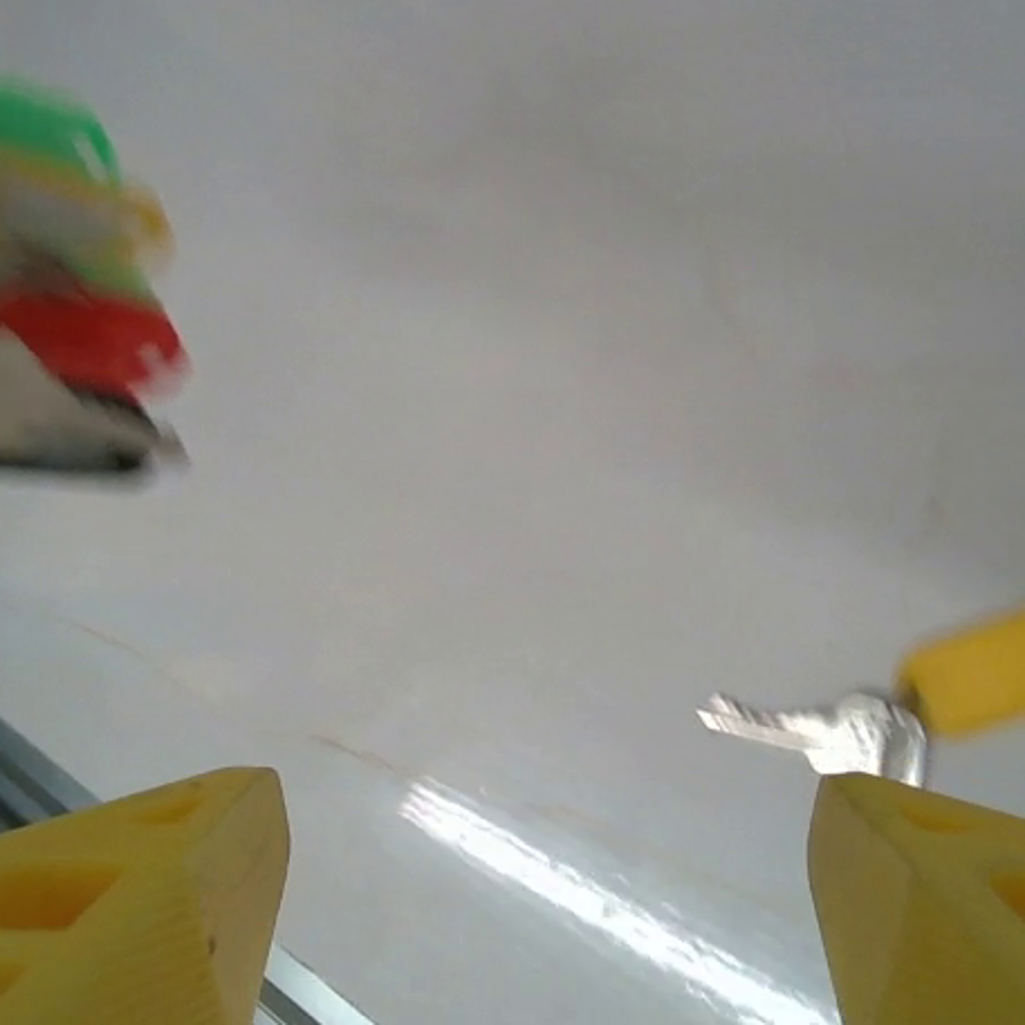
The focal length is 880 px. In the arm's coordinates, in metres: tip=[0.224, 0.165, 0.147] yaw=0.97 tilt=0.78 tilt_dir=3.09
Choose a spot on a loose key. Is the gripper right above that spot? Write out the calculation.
Loose key: pixel (911, 709)
Where the gripper would land: (804, 723)
Gap right in the image ≈ 0.025 m
Gap up in the image ≈ 0.004 m
Image right, in the arm's axes = (cos(yaw), sin(yaw)) = (cos(0.97), sin(0.97)) = (0.565, 0.825)
Image up, in the arm's axes = (-sin(yaw), cos(yaw)) = (-0.825, 0.565)
Move = gap right · image right + gap up · image up = 0.025 · (0.565, 0.825) + 0.004 · (-0.825, 0.565) = (0.011, 0.023) m
Goal = tip + move = (0.224, 0.165) + (0.011, 0.023) = (0.235, 0.188) m
Length of the move = √(0.011² + 0.023²) = 0.025 m
Lined up (within 0.02 m)? 0.025 ≥ 0.02, so no
